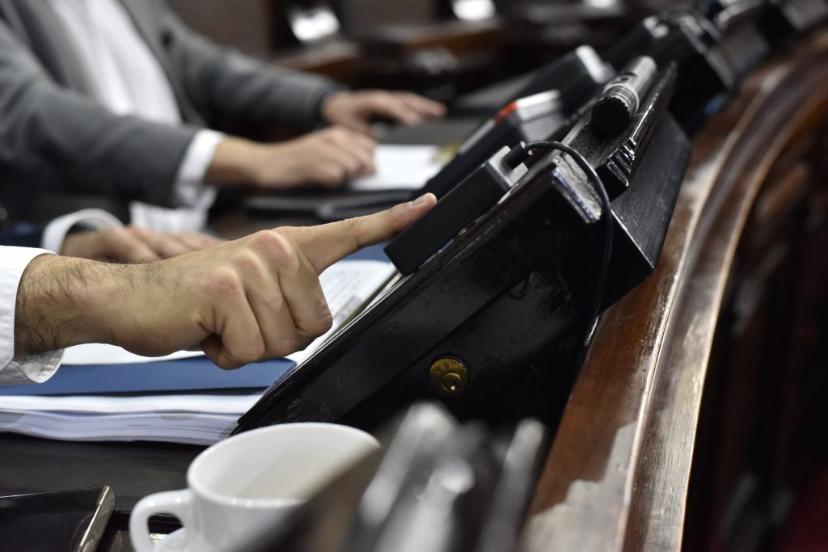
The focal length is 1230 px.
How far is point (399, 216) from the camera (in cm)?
56.0
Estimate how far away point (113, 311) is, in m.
0.581
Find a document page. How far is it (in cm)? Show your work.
Pixel: (348, 294)
Endpoints: (293, 360), (375, 261)
Span in the image = sqrt((375 - 293)^2 + (360 - 261)^2) = 129 px
Physical span ≈ 7.4 cm
Distance = focal length * physical span / span in the image = 1230 * 7.4 / 129 = 70.6 cm
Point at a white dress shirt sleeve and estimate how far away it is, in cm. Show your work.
Pixel: (73, 219)
Endpoints: (40, 238), (112, 215)
Span in the image = sqrt((112 - 40)^2 + (238 - 215)^2) = 76 px
Physical span ≈ 5.3 cm
Distance = focal length * physical span / span in the image = 1230 * 5.3 / 76 = 85.8 cm
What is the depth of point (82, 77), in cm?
125.5
